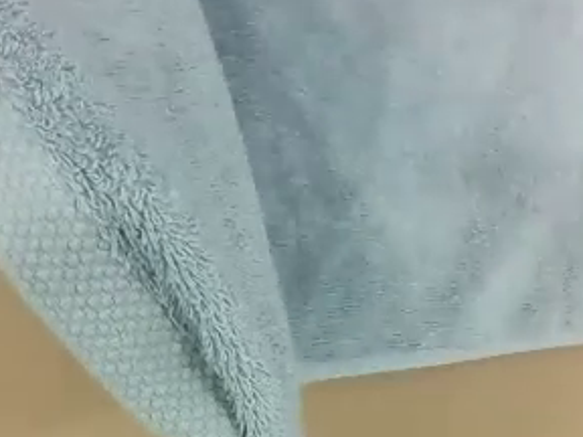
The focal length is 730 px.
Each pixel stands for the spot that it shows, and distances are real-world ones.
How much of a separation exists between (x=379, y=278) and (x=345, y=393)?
0.157ft

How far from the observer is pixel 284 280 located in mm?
269

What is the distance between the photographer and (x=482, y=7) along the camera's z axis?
0.260 metres

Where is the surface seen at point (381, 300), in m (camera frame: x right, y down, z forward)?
(0.034, 0.031, 0.275)

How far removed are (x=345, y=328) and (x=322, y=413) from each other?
1.42 inches

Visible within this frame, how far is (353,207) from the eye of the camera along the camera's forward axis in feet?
0.879

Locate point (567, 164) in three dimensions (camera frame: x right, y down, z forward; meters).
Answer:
(0.108, -0.022, 0.273)

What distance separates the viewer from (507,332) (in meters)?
0.282

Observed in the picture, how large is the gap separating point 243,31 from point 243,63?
12mm

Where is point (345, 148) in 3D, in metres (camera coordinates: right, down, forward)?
(0.019, -0.025, 0.264)

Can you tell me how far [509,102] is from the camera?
10.51 inches

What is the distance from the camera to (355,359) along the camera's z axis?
27.8cm

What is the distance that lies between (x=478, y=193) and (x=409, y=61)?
0.182 ft

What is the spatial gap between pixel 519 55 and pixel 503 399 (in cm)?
13.8

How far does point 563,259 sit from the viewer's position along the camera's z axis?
0.280 metres

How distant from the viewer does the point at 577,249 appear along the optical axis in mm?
280

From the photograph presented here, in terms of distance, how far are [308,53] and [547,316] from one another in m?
0.140

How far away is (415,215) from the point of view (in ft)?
0.889
